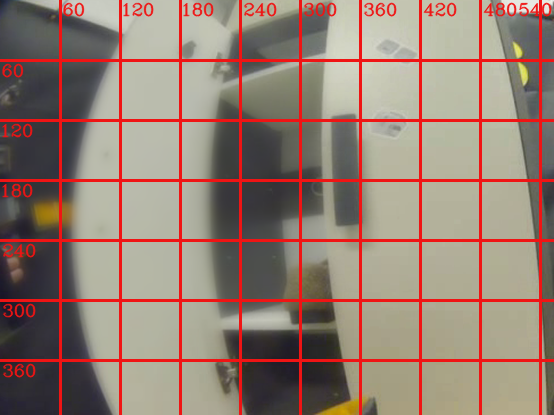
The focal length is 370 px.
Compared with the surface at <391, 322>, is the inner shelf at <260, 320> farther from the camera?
yes

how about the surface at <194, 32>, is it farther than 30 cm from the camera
yes

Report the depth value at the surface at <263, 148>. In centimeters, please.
80.0 cm

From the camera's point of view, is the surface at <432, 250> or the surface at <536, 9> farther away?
the surface at <536, 9>

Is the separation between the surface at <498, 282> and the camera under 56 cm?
yes

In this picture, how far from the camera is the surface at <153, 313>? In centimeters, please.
45.6 cm

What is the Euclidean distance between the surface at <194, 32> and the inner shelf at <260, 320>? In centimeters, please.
54.2 cm

